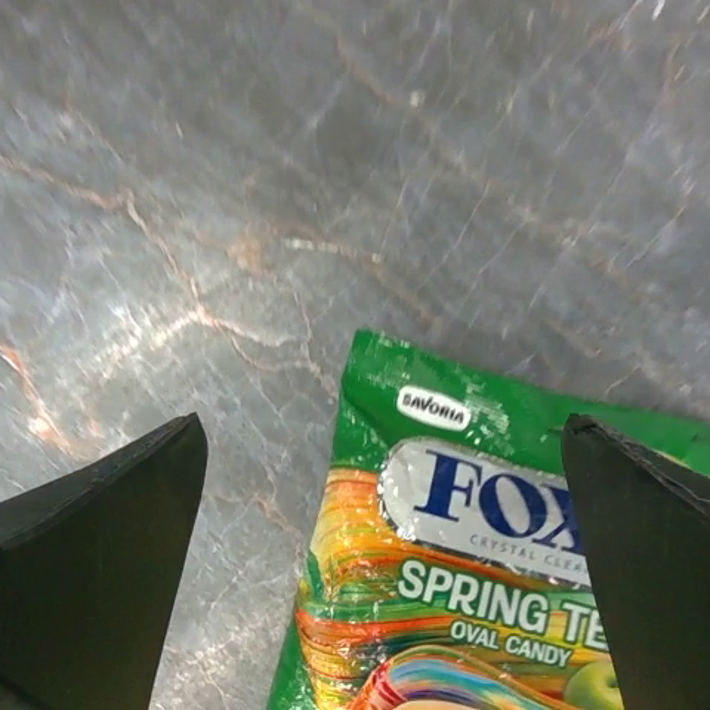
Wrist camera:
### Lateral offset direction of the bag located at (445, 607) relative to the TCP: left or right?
Right

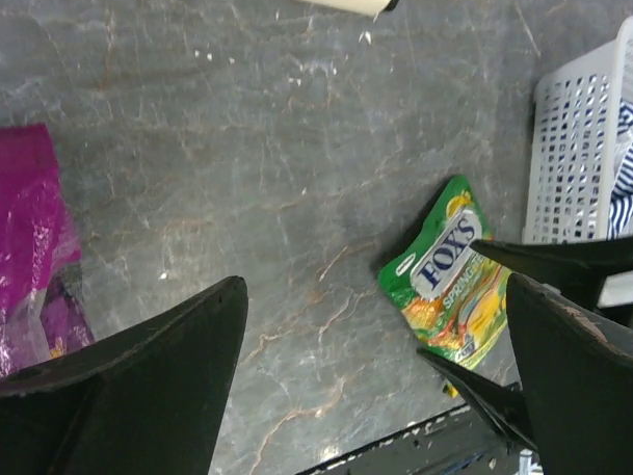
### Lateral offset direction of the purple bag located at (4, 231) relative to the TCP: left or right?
Left

